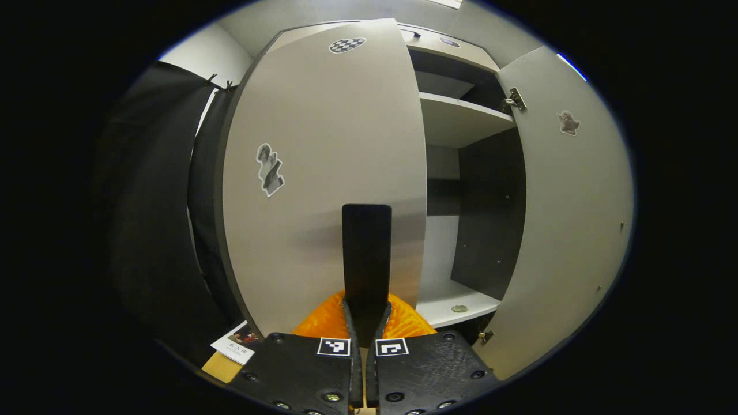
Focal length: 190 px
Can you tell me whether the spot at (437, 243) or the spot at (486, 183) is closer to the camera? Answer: The spot at (486, 183).
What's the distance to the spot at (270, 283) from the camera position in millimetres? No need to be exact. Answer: About 202 mm.
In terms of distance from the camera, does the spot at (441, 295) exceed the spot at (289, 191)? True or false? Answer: True.
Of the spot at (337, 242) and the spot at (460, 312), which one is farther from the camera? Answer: The spot at (460, 312).
